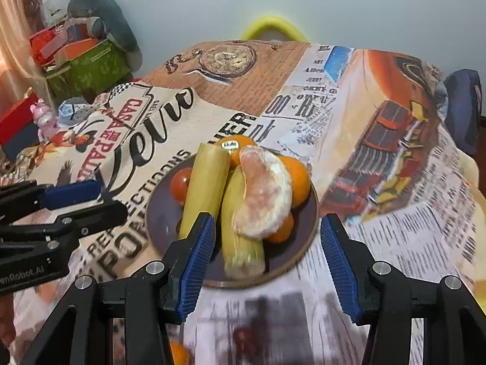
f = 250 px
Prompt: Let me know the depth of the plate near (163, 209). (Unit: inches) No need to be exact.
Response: About 11 in

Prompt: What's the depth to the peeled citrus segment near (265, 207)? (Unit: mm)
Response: About 211 mm

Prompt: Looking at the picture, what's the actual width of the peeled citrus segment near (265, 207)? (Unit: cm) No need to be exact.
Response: About 4 cm

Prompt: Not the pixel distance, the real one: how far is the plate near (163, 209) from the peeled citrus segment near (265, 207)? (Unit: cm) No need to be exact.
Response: About 14 cm

